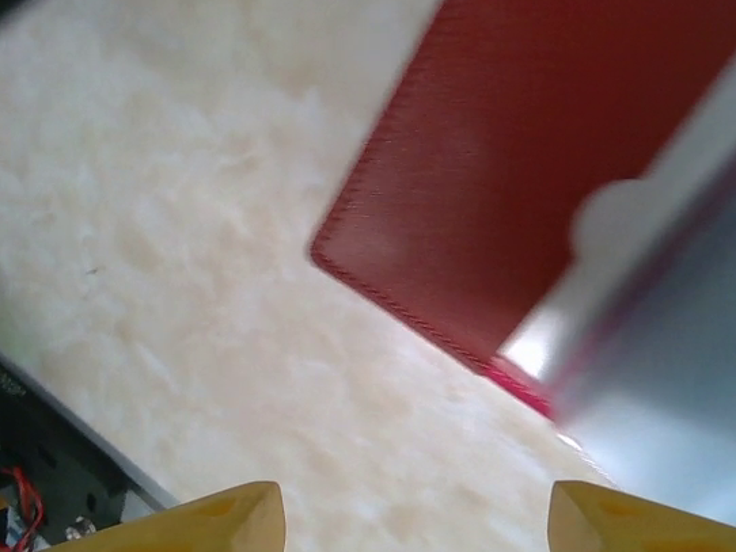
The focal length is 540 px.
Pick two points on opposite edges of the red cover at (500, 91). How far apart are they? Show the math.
Actual span ≈ 6.0 cm
Edge pixels: (428, 34), (610, 180)
Span in the image = sqrt((610 - 428)^2 + (180 - 34)^2) = 233 px
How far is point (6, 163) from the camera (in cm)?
24.0
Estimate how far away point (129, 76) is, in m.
0.194
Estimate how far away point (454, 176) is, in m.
0.138
